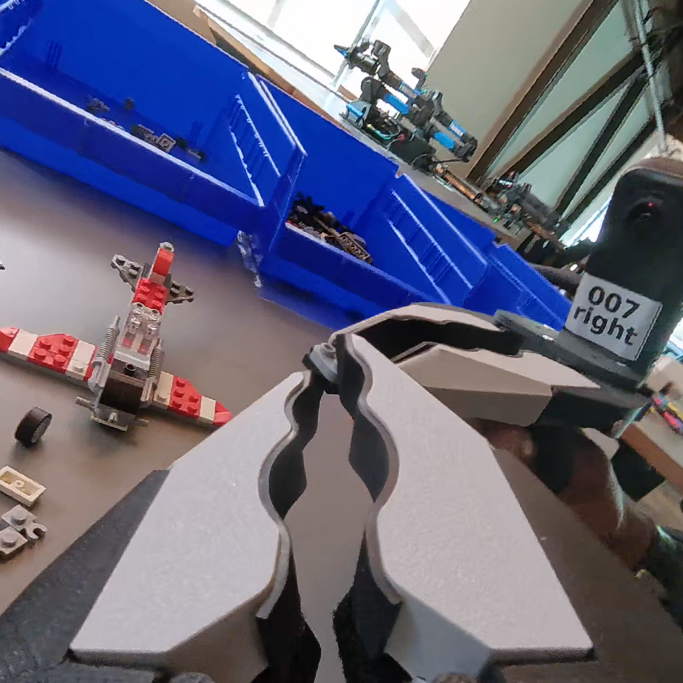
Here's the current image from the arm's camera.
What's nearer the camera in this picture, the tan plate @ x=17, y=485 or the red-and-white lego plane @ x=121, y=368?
the tan plate
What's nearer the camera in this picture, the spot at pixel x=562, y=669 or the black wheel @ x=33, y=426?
the spot at pixel x=562, y=669
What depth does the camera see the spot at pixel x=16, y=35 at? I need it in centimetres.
~42.0 centimetres
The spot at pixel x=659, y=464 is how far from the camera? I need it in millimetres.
~877 millimetres
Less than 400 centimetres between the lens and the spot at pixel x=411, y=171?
yes
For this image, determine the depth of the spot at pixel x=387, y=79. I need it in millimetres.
~2410 millimetres
